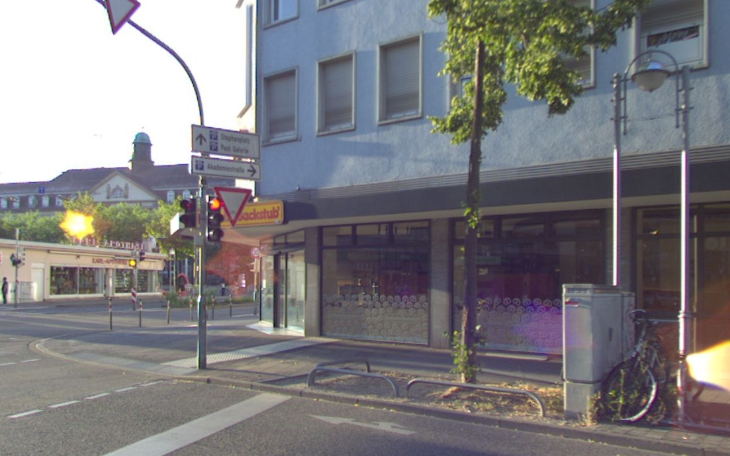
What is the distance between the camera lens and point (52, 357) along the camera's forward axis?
13883 millimetres

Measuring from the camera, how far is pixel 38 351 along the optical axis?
15.0m

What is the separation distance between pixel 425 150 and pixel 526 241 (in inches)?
117

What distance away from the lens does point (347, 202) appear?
1346 cm

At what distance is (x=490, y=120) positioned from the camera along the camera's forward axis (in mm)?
10868

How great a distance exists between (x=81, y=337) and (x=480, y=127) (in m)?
13.7

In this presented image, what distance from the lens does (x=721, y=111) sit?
11367 millimetres

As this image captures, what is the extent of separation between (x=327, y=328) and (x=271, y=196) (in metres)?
3.68

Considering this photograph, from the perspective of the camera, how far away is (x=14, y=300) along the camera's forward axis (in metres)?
40.7

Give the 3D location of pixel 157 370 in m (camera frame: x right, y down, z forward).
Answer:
(-3.82, 2.55, 11.74)

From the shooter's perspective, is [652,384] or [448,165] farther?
[448,165]

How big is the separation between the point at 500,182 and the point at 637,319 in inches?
246

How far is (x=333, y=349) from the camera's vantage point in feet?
47.0

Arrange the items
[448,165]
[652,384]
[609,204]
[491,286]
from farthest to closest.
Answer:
[491,286]
[448,165]
[609,204]
[652,384]

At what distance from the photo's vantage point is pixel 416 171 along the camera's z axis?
14606 mm

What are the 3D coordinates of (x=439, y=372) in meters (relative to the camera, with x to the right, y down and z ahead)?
(1.27, 2.44, 11.49)

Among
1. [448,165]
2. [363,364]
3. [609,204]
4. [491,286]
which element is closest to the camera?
[609,204]

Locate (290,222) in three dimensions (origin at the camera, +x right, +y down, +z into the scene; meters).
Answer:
(-1.65, -0.11, 14.39)

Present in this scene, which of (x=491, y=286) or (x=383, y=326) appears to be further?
(x=491, y=286)

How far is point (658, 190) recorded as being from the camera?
10193 millimetres

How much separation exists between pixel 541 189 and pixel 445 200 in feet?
5.65

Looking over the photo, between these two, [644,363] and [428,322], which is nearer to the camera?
[644,363]

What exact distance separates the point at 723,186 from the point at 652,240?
2.29 meters
